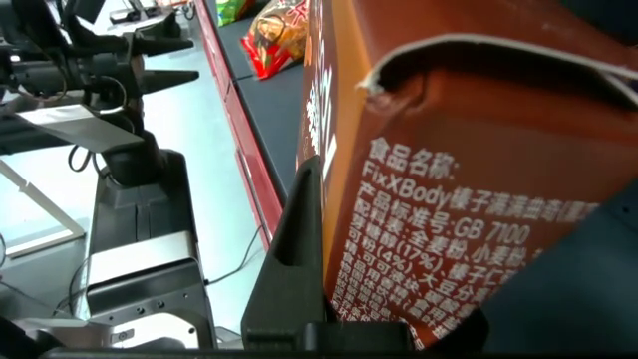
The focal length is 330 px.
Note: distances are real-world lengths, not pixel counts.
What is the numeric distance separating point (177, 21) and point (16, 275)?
2474mm

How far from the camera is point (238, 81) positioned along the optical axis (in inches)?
21.39

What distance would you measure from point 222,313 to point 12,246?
1118 mm

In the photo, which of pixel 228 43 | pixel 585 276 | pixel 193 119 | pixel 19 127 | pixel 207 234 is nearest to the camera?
pixel 585 276

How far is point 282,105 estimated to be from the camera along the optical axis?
19.08 inches

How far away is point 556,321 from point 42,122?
57.5 centimetres

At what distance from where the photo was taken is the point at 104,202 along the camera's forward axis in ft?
1.647

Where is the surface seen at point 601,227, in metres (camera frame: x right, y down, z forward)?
(0.267, 0.046, 0.305)

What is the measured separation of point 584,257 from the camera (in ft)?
0.939

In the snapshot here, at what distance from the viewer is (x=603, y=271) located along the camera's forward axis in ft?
0.905

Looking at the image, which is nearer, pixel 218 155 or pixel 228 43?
pixel 228 43

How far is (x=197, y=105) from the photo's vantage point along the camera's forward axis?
212.2 cm

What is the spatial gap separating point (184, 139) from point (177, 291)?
1.635m

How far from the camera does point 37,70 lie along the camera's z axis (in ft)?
1.306

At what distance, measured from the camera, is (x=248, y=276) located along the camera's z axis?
50.12 inches

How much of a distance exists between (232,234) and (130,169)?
96.3 cm

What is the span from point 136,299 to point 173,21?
10.068ft

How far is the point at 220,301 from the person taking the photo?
4.011 ft

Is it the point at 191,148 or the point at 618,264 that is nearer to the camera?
the point at 618,264

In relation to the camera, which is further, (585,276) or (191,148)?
(191,148)

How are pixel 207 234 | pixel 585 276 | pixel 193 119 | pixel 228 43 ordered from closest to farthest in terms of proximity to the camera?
pixel 585 276
pixel 228 43
pixel 207 234
pixel 193 119

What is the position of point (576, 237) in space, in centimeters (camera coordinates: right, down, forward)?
(24.0, 5.5, 30.0)

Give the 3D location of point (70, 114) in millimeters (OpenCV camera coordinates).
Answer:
(-315, -83, 407)
